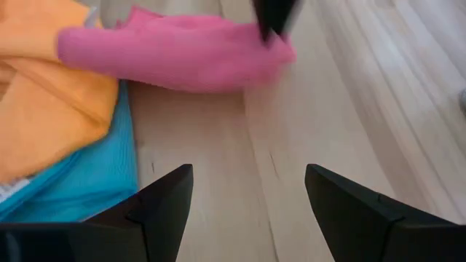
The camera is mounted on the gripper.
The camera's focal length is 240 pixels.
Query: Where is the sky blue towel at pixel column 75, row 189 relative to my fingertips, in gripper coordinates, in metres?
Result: left 0.127; down 0.044; forward 0.050
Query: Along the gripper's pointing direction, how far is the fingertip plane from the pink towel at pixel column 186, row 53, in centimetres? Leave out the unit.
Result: 7.9
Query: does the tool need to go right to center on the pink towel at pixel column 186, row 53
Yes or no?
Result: no
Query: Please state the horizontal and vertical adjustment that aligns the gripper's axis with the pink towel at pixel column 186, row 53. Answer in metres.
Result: left 0.044; up 0.049
